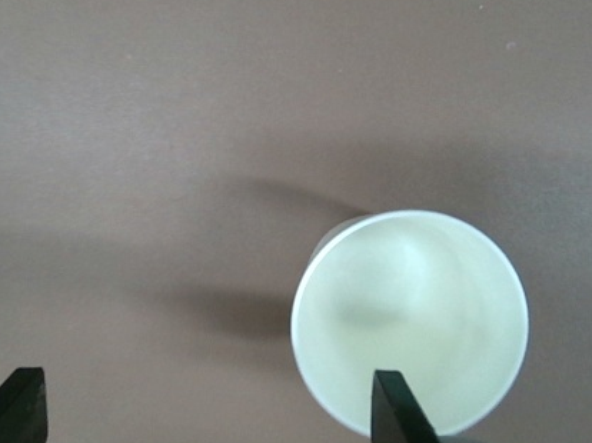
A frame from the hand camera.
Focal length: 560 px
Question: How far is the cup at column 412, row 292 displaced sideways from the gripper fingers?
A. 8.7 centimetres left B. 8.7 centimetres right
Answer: B. 8.7 centimetres right

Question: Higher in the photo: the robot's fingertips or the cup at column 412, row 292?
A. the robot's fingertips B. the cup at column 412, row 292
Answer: B. the cup at column 412, row 292

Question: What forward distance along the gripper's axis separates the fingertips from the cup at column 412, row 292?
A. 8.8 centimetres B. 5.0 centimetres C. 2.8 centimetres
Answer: A. 8.8 centimetres

